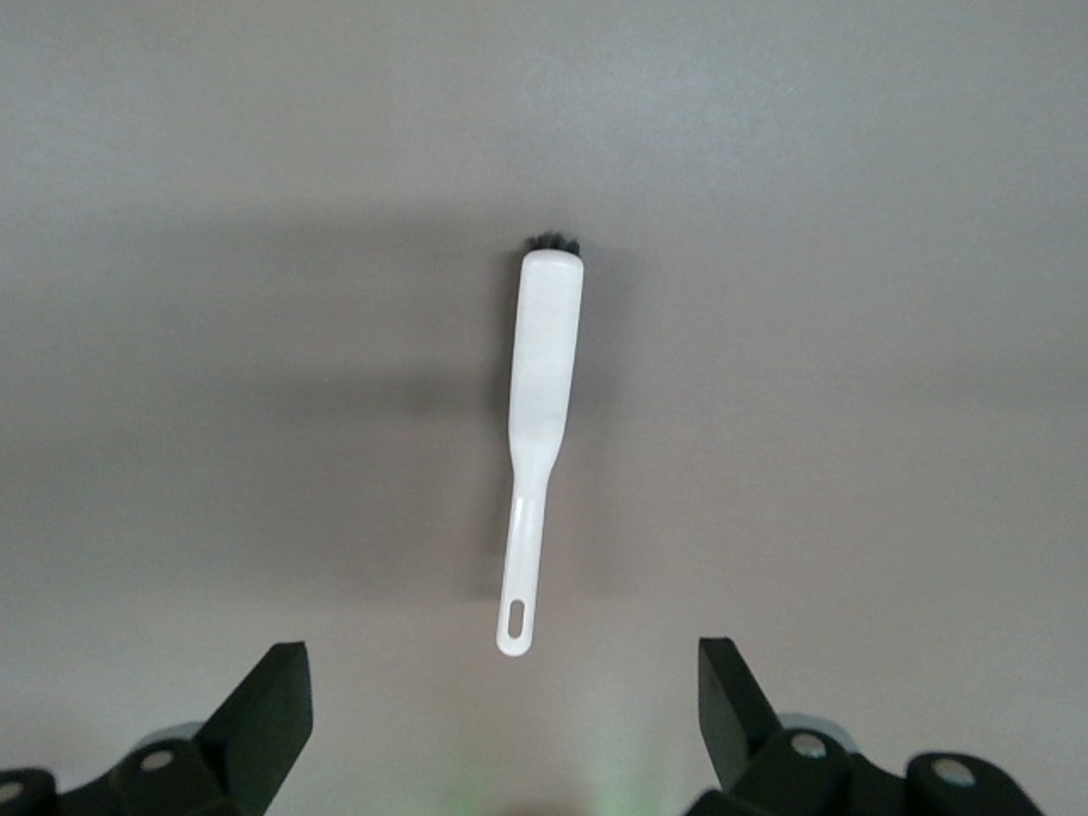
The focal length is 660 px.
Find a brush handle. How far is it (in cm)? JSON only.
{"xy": [527, 509], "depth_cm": 46.1}
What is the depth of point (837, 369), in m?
0.47
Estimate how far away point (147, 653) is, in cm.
56.7
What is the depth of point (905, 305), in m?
0.46
